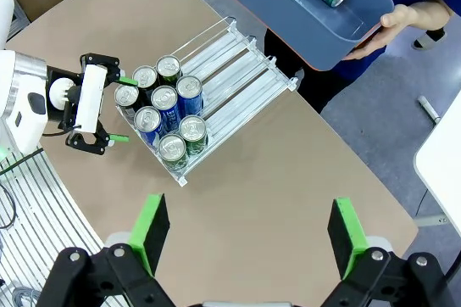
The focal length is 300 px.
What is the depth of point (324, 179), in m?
0.70
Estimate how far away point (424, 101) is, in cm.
186.1
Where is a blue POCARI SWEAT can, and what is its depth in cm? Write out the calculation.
Location: (148, 125)
Opposite edges: (137, 128), (162, 126)
Span in the image = √((162 − 137)² + (128 − 126)²) = 25 px
Physical span ≈ 4.7 cm
Distance from the camera = focal length × physical span / span in the image = 300 × 4.7 / 25 = 56.4 cm
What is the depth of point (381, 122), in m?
1.82
